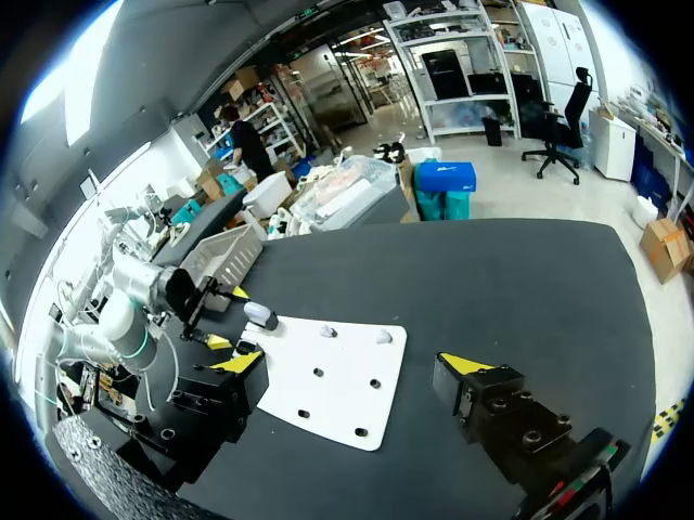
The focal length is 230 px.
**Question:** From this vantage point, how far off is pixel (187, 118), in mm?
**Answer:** approx. 3182mm

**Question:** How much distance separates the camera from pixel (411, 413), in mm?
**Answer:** approx. 210mm

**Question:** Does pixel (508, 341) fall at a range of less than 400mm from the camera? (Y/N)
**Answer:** Y

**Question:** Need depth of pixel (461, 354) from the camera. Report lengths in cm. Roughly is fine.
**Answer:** approx. 23cm

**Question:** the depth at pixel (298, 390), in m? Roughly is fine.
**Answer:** approx. 0.27m

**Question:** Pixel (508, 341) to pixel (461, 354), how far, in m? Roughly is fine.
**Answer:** approx. 0.06m

